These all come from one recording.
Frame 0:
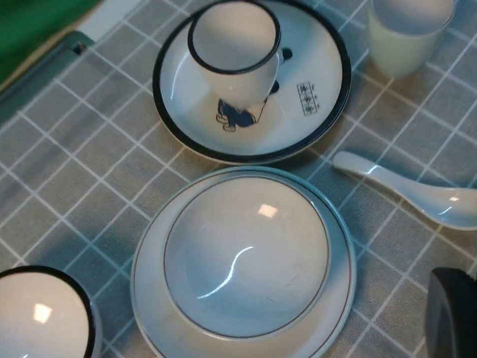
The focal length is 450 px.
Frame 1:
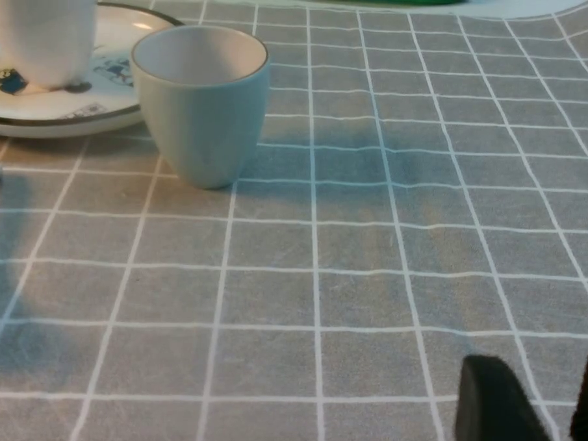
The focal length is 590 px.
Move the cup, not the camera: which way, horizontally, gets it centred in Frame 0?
left
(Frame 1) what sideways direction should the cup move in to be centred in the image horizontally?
right
